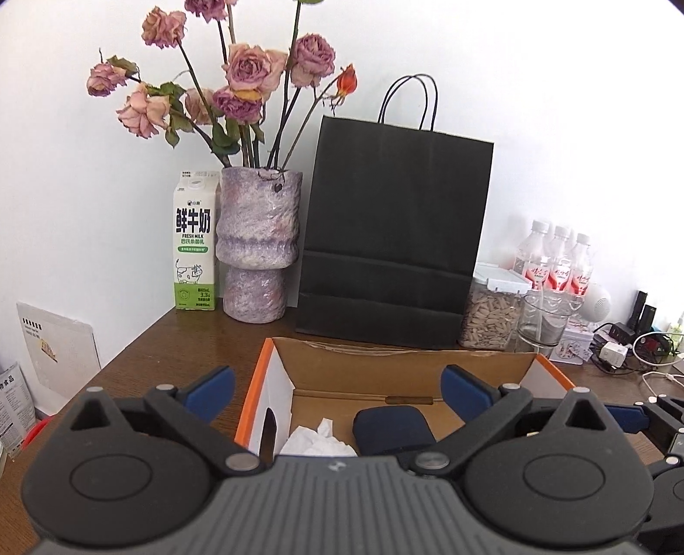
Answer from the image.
Prompt: What's the depth of the surface at (211,265) in this frame in centimetres? Answer in JSON.
Response: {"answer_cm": 50.4}

Prompt: What's the depth of the surface at (486,223) in this frame in centimetres? Answer in JSON.
Response: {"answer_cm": 55.5}

Prompt: What's the depth of the surface at (537,72) in this frame in centimetres? Answer in JSON.
Response: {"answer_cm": 45.8}

Prompt: What's the depth of the surface at (153,190) in this frame in centimetres? Answer in JSON.
Response: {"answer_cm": 55.9}

Prompt: What's the depth of the surface at (504,269) in this frame in centimetres? Answer in JSON.
Response: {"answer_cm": 57.8}

Prompt: What's the depth of the surface at (310,44) in this frame in centimetres? Answer in JSON.
Response: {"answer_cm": 32.2}

